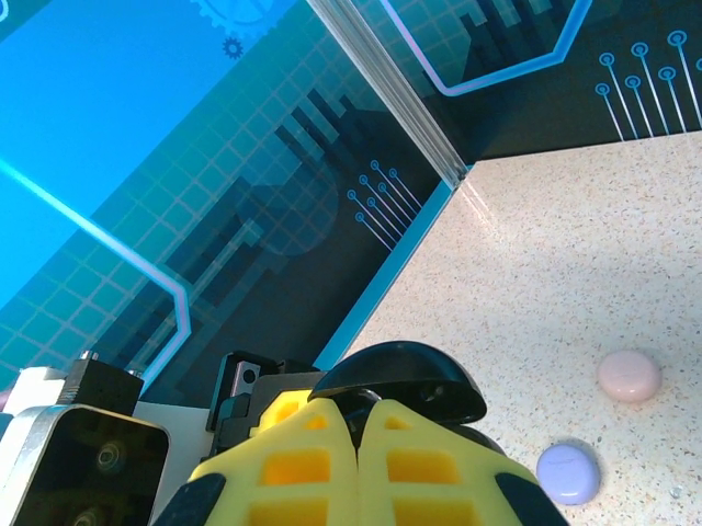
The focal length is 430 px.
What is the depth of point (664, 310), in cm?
41.1
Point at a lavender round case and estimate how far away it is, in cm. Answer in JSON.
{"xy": [568, 473], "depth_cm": 36.0}
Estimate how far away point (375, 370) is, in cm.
10.4
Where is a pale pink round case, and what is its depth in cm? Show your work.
Location: (629, 375)
Opposite edges: (629, 350), (629, 402)
Size in pixels = 402 - 350 = 52 px
Actual size: about 4.7 cm
Depth = focal length * actual size / size in pixels = 430 * 4.7 / 52 = 38.9 cm
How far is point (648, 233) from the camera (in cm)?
47.5
